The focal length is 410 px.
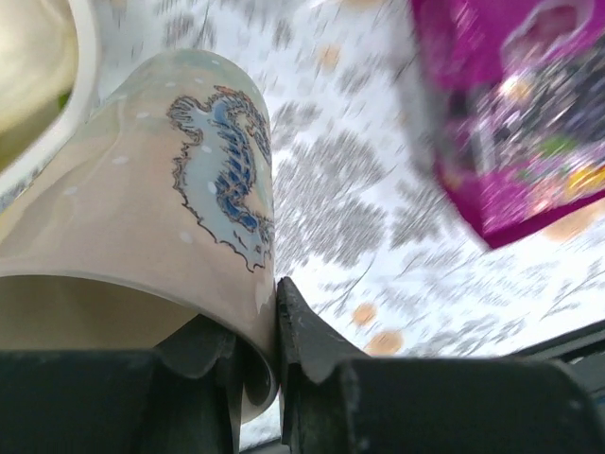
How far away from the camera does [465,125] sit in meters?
0.237

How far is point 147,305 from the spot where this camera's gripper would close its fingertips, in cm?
4.7

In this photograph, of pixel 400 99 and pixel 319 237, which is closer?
pixel 400 99

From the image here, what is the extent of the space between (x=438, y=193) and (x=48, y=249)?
0.283 metres

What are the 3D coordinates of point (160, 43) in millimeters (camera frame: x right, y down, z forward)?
(-92, -118, 254)

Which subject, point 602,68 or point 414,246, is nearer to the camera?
point 602,68

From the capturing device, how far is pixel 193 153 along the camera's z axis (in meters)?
0.117

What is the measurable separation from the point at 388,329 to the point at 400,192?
125 millimetres

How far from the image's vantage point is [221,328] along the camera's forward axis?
9.1cm

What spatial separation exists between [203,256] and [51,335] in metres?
0.082

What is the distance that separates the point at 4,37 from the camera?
0.163 meters

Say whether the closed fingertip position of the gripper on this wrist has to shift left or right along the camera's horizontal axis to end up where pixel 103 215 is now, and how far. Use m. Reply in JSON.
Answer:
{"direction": "left", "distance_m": 0.029}

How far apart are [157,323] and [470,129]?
7.60 inches

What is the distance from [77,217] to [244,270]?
42 millimetres

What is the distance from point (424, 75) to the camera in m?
0.281

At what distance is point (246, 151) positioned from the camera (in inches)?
5.49

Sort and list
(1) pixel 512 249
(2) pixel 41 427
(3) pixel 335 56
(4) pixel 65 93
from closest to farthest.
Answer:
1. (2) pixel 41 427
2. (4) pixel 65 93
3. (3) pixel 335 56
4. (1) pixel 512 249

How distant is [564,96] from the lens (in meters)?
0.222

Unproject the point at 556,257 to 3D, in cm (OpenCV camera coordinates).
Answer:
(20.6, 2.5, 34.9)

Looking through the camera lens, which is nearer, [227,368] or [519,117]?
[227,368]

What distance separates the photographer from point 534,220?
26.1cm

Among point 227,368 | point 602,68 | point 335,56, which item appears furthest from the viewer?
point 335,56

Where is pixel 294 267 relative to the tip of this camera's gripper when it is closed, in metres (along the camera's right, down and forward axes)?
(0.008, 0.012, 0.178)

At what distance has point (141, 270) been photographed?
0.268ft

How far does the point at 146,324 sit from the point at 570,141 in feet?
0.778

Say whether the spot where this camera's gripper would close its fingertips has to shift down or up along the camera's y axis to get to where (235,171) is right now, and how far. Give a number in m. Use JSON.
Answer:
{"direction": "up", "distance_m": 0.038}

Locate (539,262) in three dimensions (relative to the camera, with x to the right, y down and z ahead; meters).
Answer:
(0.193, 0.029, 0.349)
